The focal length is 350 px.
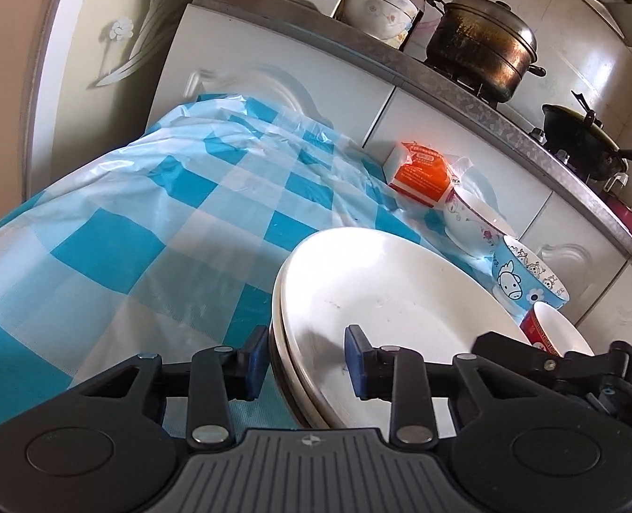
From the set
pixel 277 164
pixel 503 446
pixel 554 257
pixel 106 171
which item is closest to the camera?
pixel 503 446

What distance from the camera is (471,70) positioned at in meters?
0.624

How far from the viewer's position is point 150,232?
20.1cm

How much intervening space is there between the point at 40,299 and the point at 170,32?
25.43 inches

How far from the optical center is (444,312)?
213 millimetres

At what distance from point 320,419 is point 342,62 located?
544 mm

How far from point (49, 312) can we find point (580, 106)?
1.472 meters

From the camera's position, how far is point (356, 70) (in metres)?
0.511

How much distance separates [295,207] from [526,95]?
3.533 ft

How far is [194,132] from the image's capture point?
33.6 centimetres

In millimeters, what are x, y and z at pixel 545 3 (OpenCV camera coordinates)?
(774, -844, 738)

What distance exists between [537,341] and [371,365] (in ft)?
0.728

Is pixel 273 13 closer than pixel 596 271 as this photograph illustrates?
Yes

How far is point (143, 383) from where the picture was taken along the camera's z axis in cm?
7.5

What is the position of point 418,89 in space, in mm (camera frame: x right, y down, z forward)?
(169, -275, 514)

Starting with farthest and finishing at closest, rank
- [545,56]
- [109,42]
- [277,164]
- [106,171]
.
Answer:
[545,56] > [109,42] > [277,164] > [106,171]

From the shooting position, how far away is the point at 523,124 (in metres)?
0.994

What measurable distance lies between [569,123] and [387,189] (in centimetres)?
63.5

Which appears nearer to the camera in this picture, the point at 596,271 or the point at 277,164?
the point at 277,164

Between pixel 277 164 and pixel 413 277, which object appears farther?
pixel 277 164

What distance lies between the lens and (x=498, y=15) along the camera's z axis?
0.548 metres

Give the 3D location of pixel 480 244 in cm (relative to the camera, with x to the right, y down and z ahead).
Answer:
(22.0, -1.5, 43.3)

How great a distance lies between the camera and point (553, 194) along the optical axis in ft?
1.967
